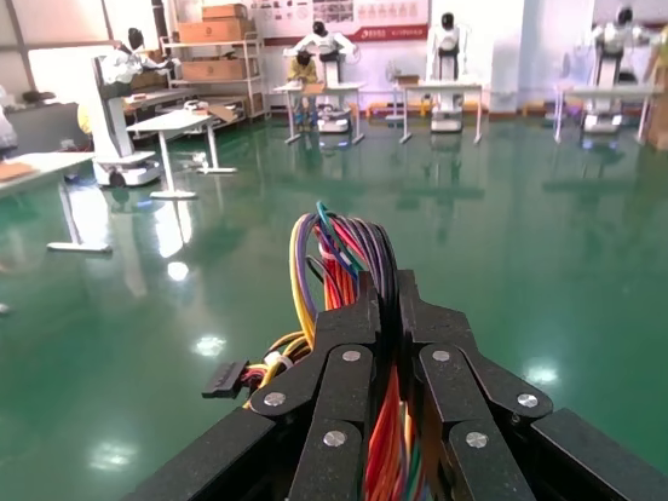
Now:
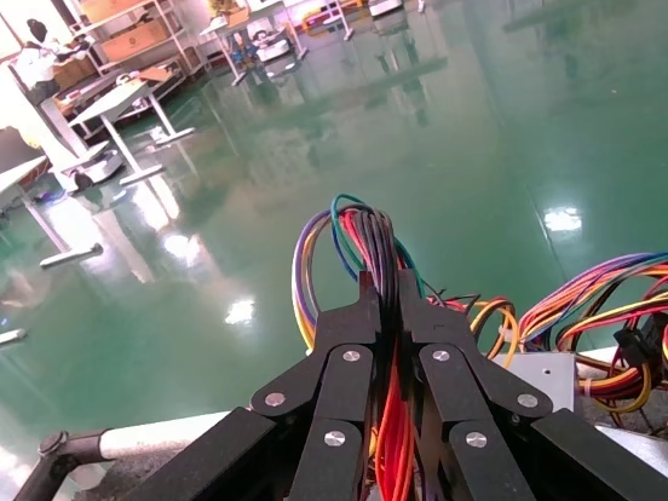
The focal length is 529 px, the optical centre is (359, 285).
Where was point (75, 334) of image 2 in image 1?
[57, 327]
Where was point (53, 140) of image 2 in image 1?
[105, 134]
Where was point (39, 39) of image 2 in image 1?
[132, 46]
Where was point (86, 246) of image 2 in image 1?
[97, 245]
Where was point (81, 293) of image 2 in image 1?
[76, 289]
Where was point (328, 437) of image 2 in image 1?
on the gripper
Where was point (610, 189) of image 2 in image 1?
[597, 374]
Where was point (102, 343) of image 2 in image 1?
[80, 345]
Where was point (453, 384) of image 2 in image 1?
on the gripper
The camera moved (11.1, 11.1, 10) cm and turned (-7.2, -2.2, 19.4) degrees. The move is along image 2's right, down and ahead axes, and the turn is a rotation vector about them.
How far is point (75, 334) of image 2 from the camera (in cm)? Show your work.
In image 1: (57, 327)
Lens distortion: small
With the camera's turn undone = (57, 327) rotated by (7.2, 2.2, -19.4) degrees = (106, 353)
Shift in x = 106 − 75 = 31 px
Pixels from centre = 106 − 359 = -253 px
Depth = (focal length × move right − pixels from centre × move ahead) ÷ shift = (529 × 11.1 − (-253) × 10) ÷ 31 = (5871.9 − (-2530)) ÷ 31 = 8401.9 ÷ 31 = 271.0 cm
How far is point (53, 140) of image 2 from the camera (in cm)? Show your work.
In image 1: (105, 134)
Lens distortion: small
With the camera's turn undone = (105, 134) rotated by (7.2, 2.2, -19.4) degrees = (74, 157)
Shift in x = 74 − 53 = 21 px
Pixels from centre = 74 − 359 = -285 px
Depth = (focal length × move right − pixels from centre × move ahead) ÷ shift = (529 × 11.1 − (-285) × 10) ÷ 21 = (5871.9 − (-2850)) ÷ 21 = 8721.9 ÷ 21 = 415.3 cm
